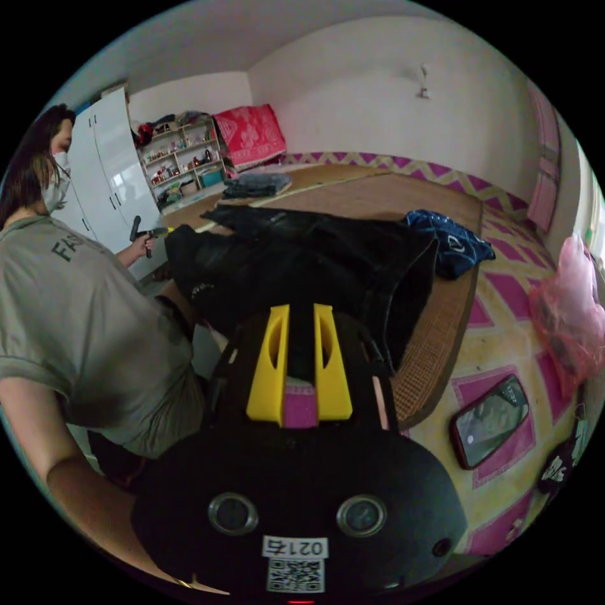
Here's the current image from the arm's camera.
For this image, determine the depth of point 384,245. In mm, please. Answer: Estimated at 505 mm.
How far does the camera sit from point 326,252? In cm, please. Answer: Depth: 49.9 cm.
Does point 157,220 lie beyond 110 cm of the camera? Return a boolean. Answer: True
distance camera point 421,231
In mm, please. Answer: It's 500 mm away.
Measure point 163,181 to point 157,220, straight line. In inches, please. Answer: Roughly 36.8 in in a straight line.
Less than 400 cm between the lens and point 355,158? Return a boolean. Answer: True
